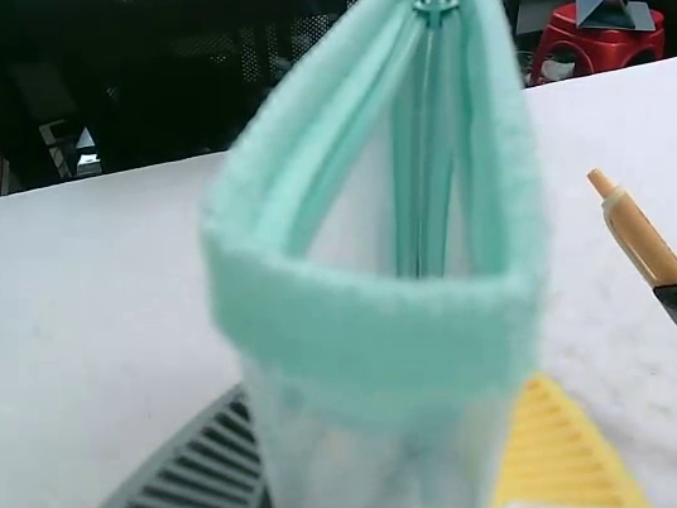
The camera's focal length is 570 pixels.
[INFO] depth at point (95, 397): 298 mm
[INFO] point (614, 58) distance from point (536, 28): 663 mm
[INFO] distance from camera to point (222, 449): 124 mm
